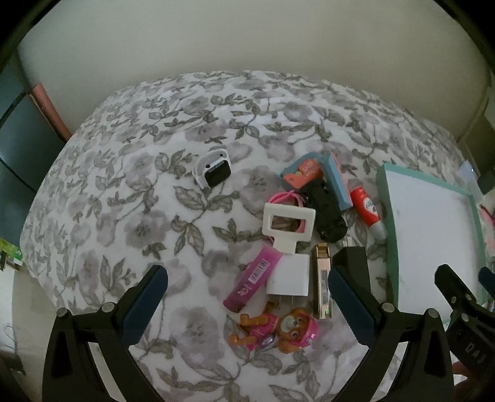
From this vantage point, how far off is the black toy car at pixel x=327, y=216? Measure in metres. approx. 0.199 m
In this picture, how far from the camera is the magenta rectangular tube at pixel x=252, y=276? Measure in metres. approx. 0.173 m
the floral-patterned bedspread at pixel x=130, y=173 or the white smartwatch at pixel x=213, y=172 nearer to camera the white smartwatch
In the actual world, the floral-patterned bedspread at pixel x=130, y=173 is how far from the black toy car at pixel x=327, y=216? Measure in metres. approx. 0.315 m
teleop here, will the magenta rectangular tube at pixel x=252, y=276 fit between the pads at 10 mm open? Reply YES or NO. NO
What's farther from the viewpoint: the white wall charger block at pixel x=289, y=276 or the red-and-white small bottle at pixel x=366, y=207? the red-and-white small bottle
